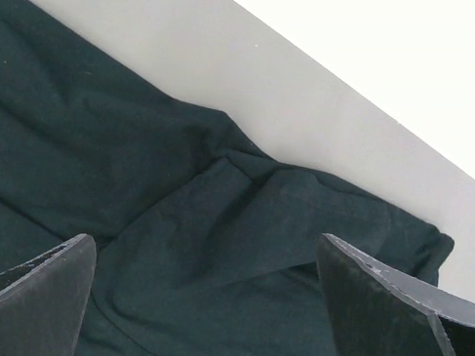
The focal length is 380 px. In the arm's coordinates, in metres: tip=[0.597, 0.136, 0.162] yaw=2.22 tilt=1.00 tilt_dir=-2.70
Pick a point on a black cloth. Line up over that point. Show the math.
Black cloth: pixel (37, 142)
Going straight down, the gripper lands at: (154, 233)
Error right in the picture ≈ -0.078 m
Error up in the picture ≈ 0.061 m
Picture right, in the arm's axes = (cos(yaw), sin(yaw)) = (cos(2.22), sin(2.22)) = (-0.605, 0.797)
Picture up, in the arm's axes = (-sin(yaw), cos(yaw)) = (-0.797, -0.605)
Move = error right × picture right + error up × picture up = -0.078 × (-0.605, 0.797) + 0.061 × (-0.797, -0.605) = (-0.001, -0.099) m
Target = tip + move = (0.597, 0.136) + (-0.001, -0.099) = (0.596, 0.037) m
Distance to move = √((-0.001)² + (-0.099)²) = 0.099 m
Lined up before moving (within 0.02 m)? 0.099 ≥ 0.02, so no
